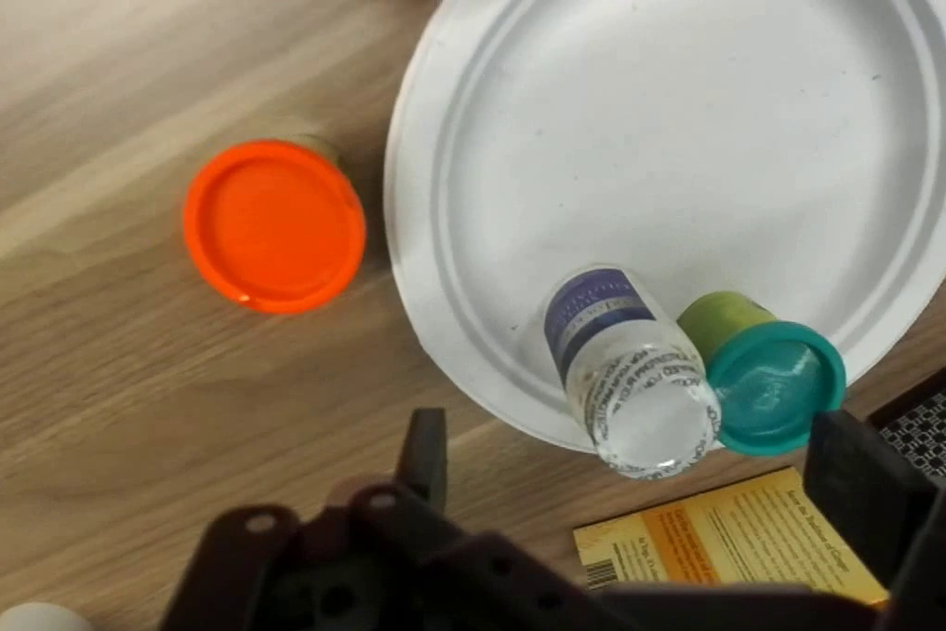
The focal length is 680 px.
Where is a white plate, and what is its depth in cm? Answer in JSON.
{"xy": [714, 142], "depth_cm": 25.2}
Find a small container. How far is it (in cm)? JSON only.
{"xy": [777, 366], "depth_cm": 23.6}
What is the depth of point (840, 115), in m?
0.251
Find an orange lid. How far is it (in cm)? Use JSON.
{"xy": [272, 206], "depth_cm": 19.7}
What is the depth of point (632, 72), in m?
0.237
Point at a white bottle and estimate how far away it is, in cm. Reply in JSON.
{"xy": [640, 394], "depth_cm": 20.3}
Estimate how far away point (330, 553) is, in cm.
11.0
